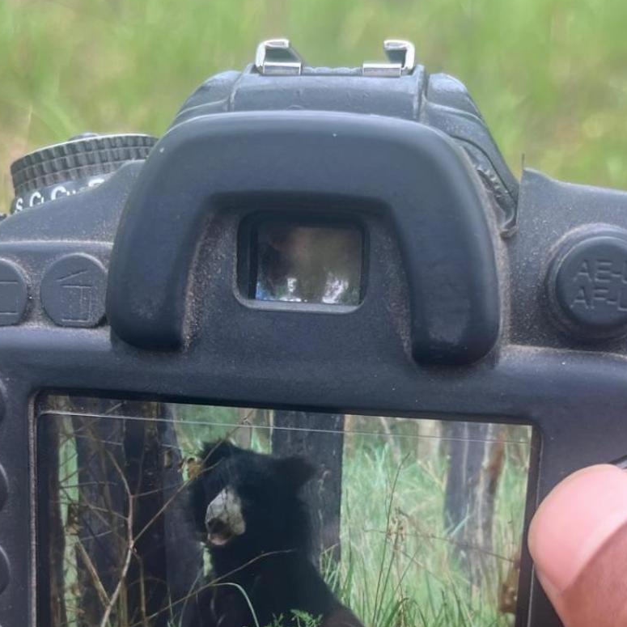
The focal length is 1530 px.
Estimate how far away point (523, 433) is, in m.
0.191
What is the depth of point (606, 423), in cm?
18.8
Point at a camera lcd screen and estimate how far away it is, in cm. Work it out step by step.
Location: (281, 586)
Opposite edges: (40, 547), (514, 620)
Span in pixels = sqrt((514 - 40)^2 + (620 - 547)^2) = 480 px
Real span ≈ 6.4 cm
Depth = focal length * real span / span in pixels = 1530 * 6.4 / 480 = 20.4 cm
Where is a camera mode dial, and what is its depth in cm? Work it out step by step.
Location: (73, 167)
Opposite edges: (14, 188), (154, 137)
Span in pixels = sqrt((154 - 14)^2 + (188 - 137)^2) = 149 px
Real span ≈ 2.1 cm
Depth = focal length * real span / span in pixels = 1530 * 2.1 / 149 = 21.6 cm
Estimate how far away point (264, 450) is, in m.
0.199
